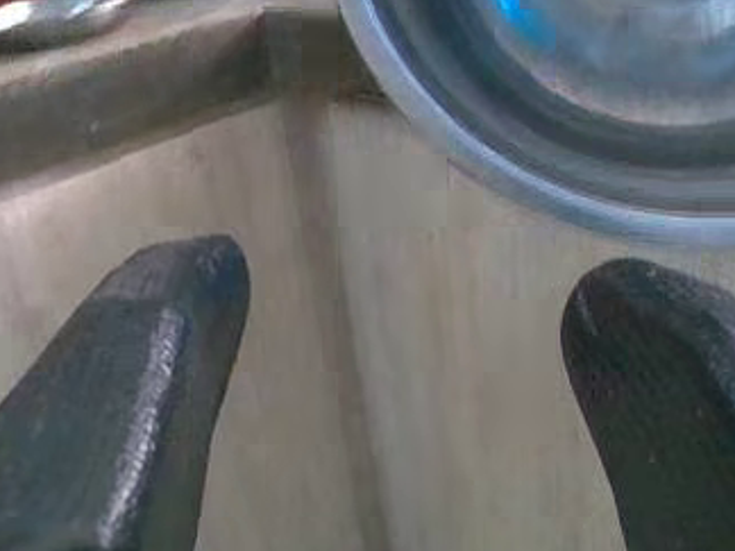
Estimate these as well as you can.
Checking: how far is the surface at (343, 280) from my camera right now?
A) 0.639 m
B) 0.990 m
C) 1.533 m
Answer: B
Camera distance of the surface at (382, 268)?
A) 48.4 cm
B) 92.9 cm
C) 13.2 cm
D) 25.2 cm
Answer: B
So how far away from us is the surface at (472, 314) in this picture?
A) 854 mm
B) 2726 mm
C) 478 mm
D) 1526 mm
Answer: A
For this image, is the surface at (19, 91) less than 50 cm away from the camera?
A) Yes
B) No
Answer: B
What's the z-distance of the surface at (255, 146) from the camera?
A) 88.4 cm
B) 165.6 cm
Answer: A
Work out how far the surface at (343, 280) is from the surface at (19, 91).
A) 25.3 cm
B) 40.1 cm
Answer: B
